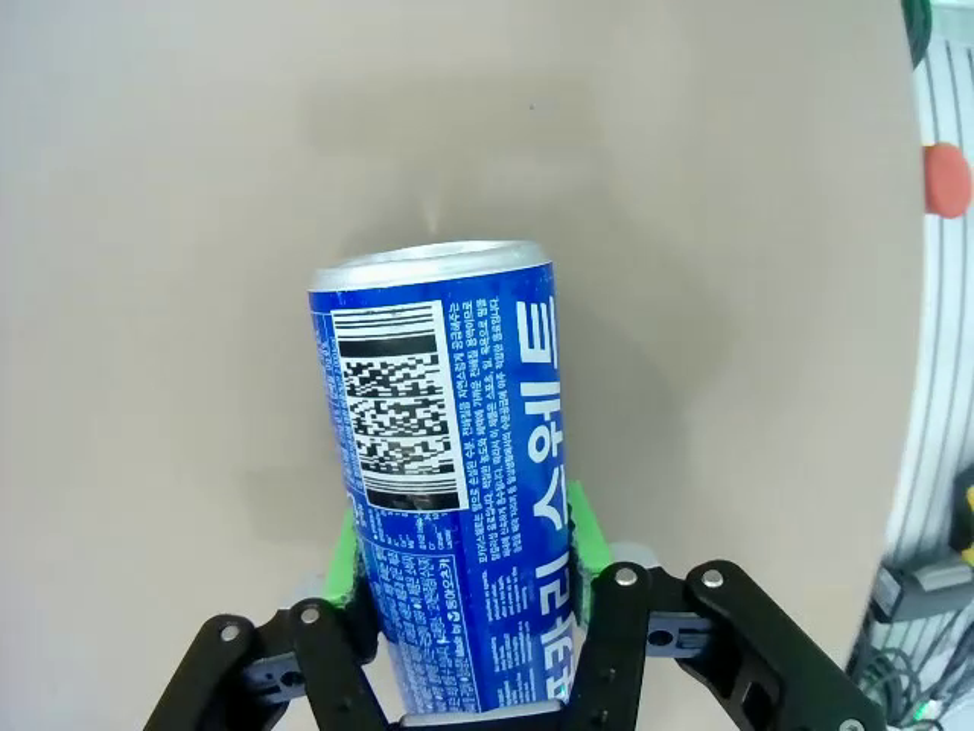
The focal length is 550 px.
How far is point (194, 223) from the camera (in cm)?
14.5
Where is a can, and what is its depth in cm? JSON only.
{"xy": [437, 334], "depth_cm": 9.8}
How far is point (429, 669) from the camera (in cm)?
11.6
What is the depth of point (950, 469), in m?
0.342
